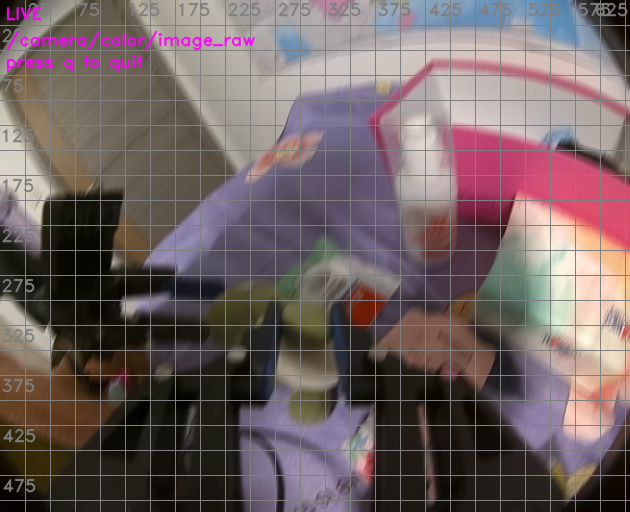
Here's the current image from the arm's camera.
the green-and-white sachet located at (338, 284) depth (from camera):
188 millimeters
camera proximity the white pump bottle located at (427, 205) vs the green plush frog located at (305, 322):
The green plush frog
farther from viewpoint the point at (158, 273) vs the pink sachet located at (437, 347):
The point at (158, 273)
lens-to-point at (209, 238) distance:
348 millimeters
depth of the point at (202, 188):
1335 millimeters
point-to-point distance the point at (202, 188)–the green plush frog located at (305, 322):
1430 millimeters
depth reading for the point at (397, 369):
66 millimeters
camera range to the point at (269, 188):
364 millimeters
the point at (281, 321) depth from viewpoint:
105 millimeters
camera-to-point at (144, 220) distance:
1152 millimeters
